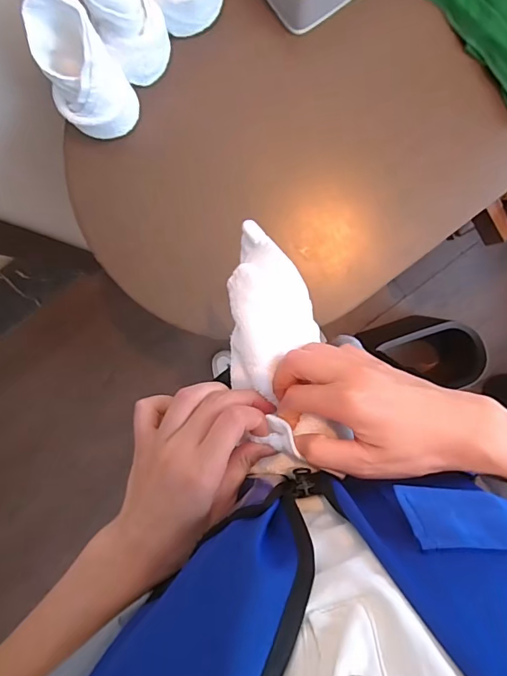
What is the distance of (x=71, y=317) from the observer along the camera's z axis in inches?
58.62

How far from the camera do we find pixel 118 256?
0.606 meters

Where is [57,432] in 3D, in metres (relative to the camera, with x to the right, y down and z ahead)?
(-0.671, 0.331, 1.656)

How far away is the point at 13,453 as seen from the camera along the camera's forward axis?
65.24 inches

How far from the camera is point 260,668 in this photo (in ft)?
0.525

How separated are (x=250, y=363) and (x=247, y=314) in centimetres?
3.6

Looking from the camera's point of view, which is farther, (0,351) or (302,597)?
(0,351)

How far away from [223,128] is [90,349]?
109.4cm

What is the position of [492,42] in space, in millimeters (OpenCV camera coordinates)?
(288, -354, 552)

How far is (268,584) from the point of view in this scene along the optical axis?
192mm

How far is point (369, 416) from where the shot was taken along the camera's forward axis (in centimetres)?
27.0

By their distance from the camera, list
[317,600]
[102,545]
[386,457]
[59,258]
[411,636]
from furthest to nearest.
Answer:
[59,258]
[102,545]
[386,457]
[317,600]
[411,636]

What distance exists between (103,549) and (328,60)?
0.592 meters

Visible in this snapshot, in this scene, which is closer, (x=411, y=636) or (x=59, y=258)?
(x=411, y=636)

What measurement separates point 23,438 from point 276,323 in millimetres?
1585

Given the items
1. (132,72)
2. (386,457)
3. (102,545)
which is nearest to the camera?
(386,457)

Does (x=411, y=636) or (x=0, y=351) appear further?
(x=0, y=351)

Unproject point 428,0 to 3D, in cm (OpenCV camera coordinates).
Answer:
(21.6, -41.4, 57.3)

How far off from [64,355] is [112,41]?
1.172 m

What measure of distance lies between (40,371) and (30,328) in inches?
6.23

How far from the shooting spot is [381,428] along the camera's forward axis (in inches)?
10.56

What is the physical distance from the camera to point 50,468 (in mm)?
1690

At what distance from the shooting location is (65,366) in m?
1.565
